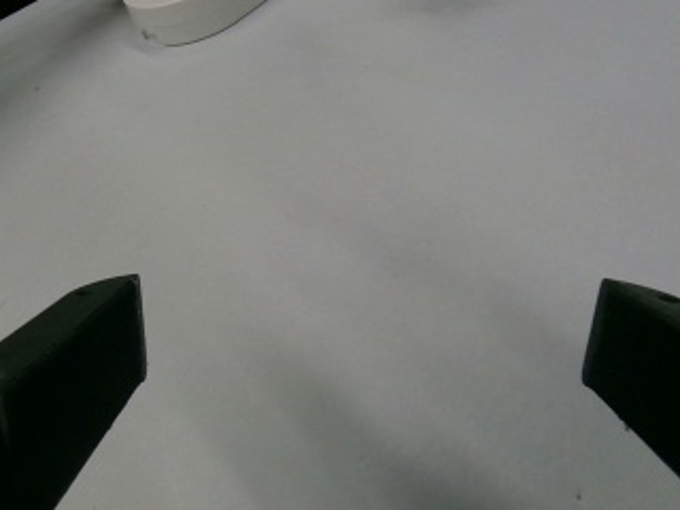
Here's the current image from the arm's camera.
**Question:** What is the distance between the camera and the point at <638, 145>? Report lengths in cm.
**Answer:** The depth is 18.9 centimetres.

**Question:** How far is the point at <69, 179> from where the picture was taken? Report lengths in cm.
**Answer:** 26.8 centimetres, roughly.

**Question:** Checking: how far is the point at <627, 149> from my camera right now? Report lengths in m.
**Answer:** It's roughly 0.189 metres from the lens.

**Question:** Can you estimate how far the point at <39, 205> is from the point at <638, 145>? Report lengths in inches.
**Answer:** They're about 11.9 inches apart.

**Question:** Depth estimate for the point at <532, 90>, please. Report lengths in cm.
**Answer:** It's about 22.2 centimetres away.

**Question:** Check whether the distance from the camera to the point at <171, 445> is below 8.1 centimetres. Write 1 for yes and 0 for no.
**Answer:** 0

